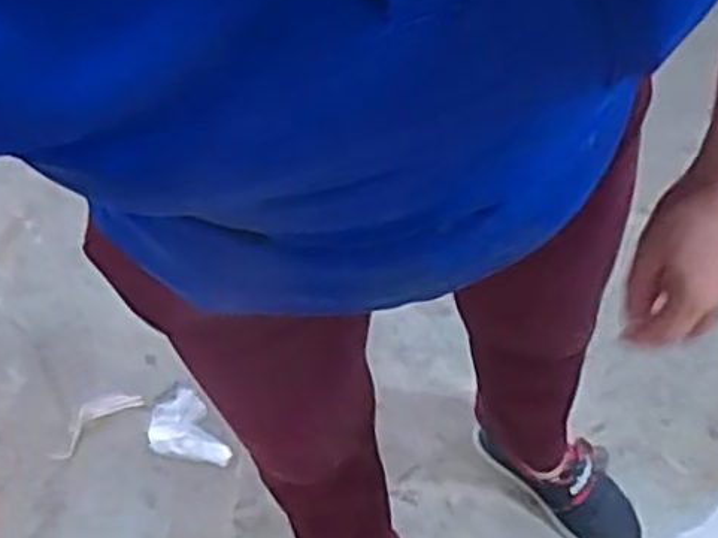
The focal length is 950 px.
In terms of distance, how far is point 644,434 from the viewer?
4.313 ft

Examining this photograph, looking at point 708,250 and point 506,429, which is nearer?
point 708,250

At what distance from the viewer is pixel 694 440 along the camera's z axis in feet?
4.274

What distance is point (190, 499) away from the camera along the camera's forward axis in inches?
50.43

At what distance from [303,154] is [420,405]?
1.040m

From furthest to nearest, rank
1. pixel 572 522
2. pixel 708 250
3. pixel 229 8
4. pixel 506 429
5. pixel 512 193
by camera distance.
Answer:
pixel 572 522, pixel 506 429, pixel 708 250, pixel 512 193, pixel 229 8

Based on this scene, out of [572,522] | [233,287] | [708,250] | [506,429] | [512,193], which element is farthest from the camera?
[572,522]

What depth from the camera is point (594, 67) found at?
0.311 m

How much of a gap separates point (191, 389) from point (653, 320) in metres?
0.891

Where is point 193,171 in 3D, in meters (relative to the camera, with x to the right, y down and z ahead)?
(-0.056, -0.033, 0.323)

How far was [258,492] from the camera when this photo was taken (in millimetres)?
1271

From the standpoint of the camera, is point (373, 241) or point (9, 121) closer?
point (9, 121)

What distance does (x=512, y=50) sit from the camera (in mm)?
294

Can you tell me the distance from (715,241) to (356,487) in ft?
1.773

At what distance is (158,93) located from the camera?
0.273 m

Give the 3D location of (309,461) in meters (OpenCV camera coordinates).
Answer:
(-0.042, 0.165, 0.816)

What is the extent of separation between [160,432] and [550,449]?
0.543m

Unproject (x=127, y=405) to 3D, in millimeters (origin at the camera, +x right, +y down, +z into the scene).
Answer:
(-335, 198, 1367)

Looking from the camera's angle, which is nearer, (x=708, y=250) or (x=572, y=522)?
(x=708, y=250)

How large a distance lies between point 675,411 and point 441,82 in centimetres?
112.2

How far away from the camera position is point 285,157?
0.334 meters

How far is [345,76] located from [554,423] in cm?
92.1

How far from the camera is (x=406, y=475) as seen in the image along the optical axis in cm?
128.7
